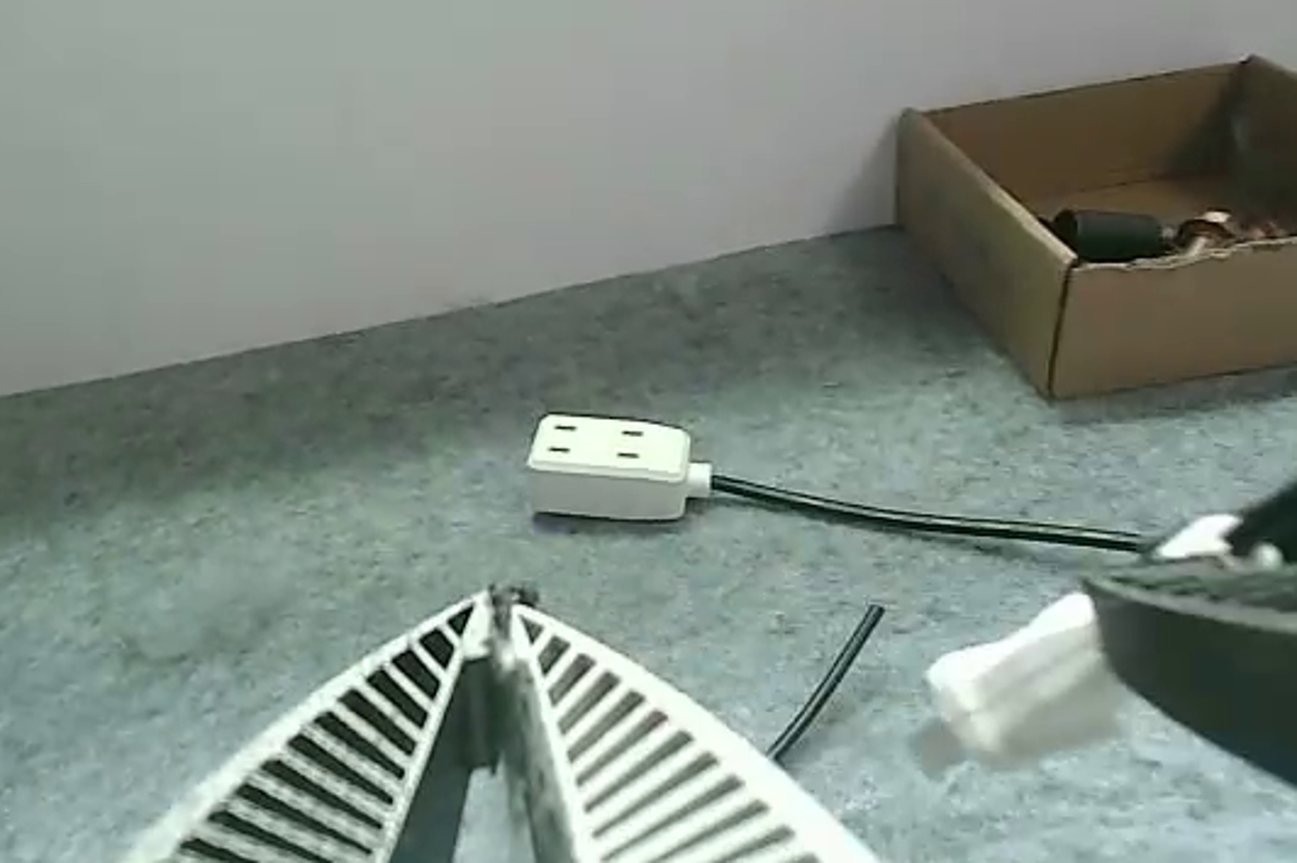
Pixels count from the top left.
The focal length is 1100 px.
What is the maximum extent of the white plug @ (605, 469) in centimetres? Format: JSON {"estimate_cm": 5.6}
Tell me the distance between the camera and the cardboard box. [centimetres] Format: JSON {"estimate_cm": 47.4}
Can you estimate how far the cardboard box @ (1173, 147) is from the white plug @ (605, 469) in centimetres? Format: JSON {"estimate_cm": 31.9}
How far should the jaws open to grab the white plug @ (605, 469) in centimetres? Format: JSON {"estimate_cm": 3.2}
